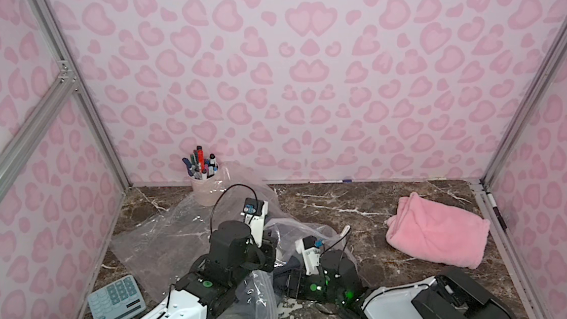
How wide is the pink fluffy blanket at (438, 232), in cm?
25.4
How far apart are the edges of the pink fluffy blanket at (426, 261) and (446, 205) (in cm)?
19.0
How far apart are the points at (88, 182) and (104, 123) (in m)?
0.175
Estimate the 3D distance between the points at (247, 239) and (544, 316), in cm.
84.3
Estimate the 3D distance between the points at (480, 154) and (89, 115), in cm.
116.0
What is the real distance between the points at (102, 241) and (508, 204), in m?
1.255
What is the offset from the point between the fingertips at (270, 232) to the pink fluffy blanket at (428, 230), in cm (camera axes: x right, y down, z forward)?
43.4, 0.5, 22.2
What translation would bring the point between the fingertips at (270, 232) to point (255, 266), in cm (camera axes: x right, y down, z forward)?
-2.0, 5.4, -15.7
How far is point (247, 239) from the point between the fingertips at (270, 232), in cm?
20.4
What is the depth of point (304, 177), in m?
1.264
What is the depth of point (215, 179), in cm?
110.5
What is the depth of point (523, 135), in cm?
108.1
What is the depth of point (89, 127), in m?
1.062
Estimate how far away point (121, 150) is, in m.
1.169
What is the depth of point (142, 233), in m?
1.104
